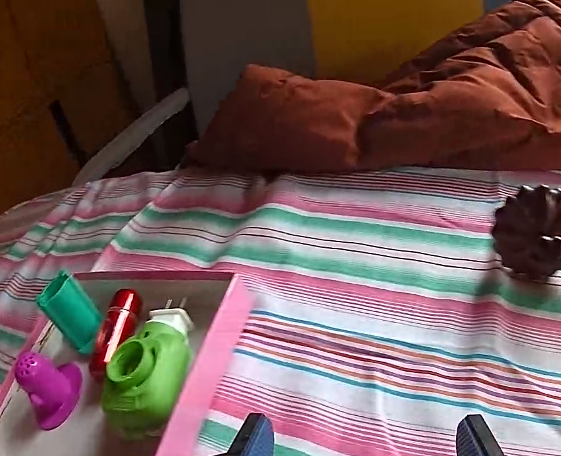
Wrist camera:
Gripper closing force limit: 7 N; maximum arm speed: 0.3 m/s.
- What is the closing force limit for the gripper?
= The gripper's closing force limit is 7 N.
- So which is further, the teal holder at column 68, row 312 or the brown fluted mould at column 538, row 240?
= teal holder
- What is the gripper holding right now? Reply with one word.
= Nothing
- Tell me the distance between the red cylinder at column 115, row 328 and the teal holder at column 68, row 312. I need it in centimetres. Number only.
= 4.9
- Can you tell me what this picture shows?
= A gripper's two dark tips reach over a striped cloth on what looks like a bed, with a pink-edged box of small colourful objects on the left, a dark brown ridged object on the right and a rumpled brown quilt behind.
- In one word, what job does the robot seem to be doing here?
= Tidying
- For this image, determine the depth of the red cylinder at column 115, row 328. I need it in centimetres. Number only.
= 24.4
